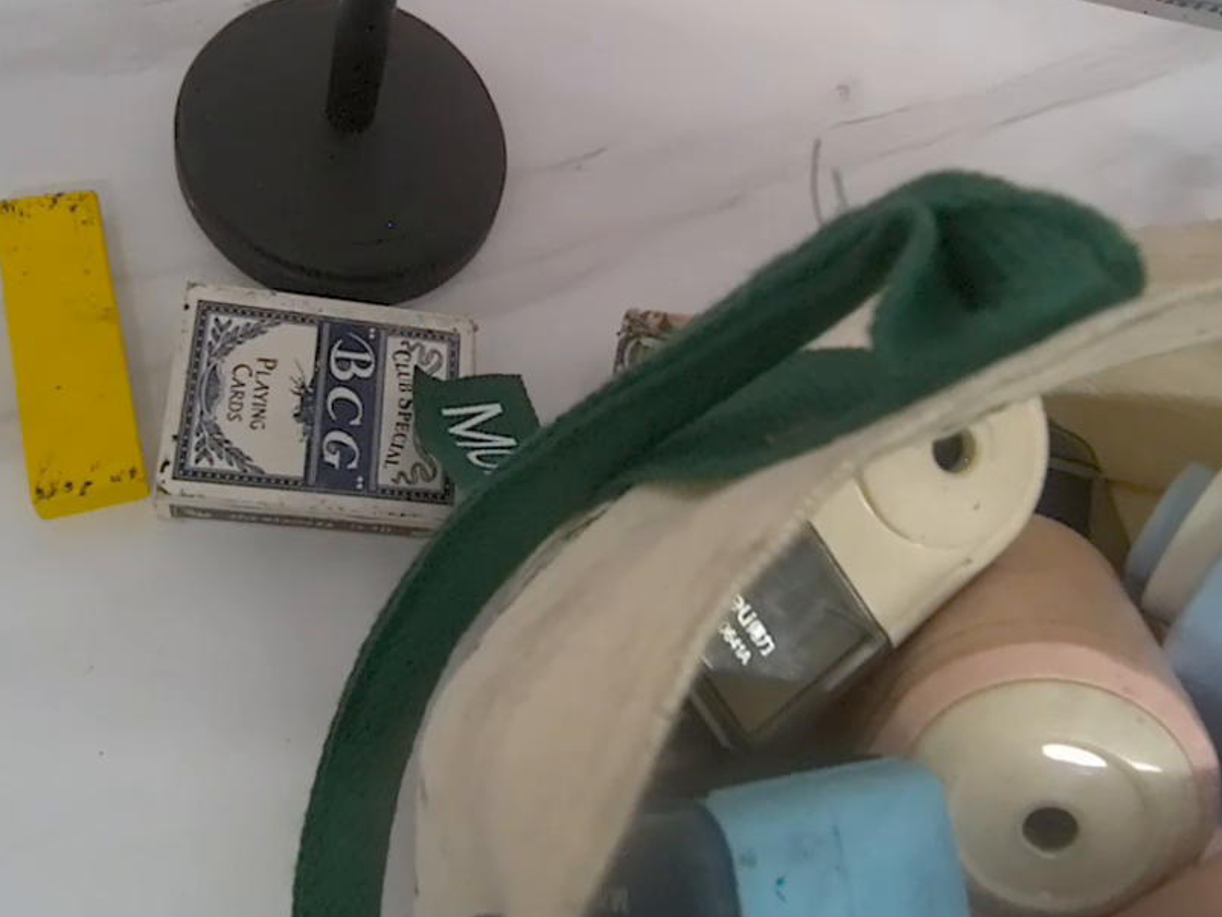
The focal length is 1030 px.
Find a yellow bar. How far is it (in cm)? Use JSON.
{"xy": [69, 357], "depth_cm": 29.6}
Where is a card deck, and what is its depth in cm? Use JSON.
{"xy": [313, 404], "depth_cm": 30.2}
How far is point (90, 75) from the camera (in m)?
0.342
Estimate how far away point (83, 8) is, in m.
0.350
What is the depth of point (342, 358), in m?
0.309
